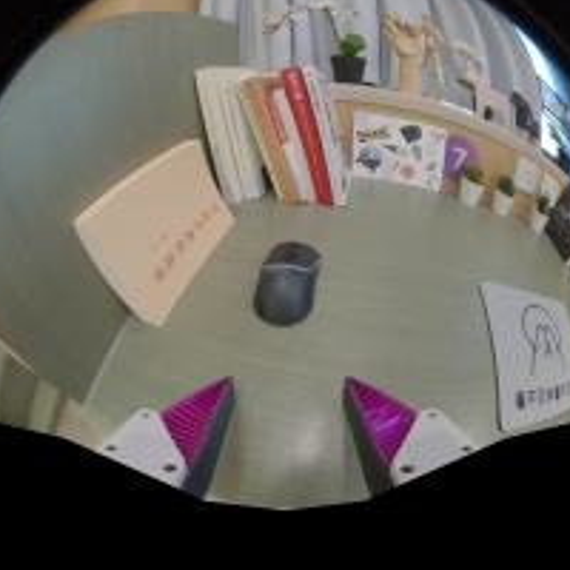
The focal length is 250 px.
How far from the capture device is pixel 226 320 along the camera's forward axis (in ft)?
0.834

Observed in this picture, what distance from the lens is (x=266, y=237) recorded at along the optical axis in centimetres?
34.9

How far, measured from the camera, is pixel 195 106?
0.289 meters

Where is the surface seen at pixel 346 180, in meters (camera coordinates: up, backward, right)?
(0.194, -0.428, 0.114)

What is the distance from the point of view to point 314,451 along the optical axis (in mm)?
160

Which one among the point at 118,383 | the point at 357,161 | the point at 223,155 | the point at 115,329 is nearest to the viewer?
the point at 118,383

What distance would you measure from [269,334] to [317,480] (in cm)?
14.4

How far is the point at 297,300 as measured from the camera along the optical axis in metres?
0.241

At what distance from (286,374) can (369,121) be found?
487mm

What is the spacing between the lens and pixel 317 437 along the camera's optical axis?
0.168 m

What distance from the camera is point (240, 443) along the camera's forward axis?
0.168 meters

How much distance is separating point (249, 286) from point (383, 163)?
394 millimetres

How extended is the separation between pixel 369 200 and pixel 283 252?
0.231 meters

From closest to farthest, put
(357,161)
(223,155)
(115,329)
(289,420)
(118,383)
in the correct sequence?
1. (289,420)
2. (118,383)
3. (115,329)
4. (223,155)
5. (357,161)

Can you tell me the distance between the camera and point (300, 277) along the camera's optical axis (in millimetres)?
247

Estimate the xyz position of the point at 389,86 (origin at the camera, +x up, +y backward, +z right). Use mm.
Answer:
(625, -538, 328)

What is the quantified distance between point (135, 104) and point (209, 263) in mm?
237

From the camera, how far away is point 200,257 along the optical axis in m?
0.316

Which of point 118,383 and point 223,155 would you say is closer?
point 118,383

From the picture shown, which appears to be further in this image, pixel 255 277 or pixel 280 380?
pixel 255 277

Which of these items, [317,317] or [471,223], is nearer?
[317,317]

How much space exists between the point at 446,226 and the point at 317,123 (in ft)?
0.873

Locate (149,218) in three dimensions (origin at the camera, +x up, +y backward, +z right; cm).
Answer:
(7.3, -23.7, -14.8)
